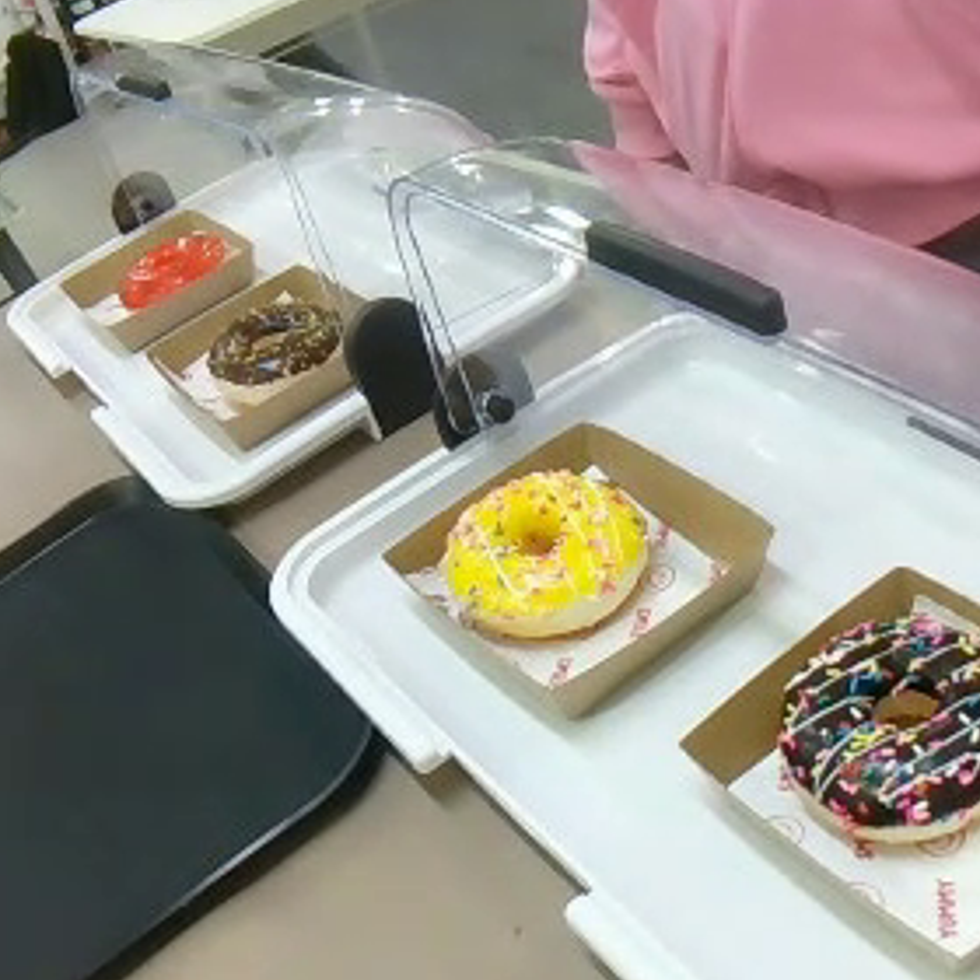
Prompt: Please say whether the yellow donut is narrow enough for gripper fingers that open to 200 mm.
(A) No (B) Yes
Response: (B)

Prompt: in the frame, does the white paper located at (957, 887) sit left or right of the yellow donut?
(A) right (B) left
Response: (A)

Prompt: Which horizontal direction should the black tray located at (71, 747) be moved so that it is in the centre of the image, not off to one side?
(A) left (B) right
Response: (B)

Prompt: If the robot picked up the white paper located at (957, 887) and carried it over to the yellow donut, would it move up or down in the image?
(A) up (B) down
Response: (A)

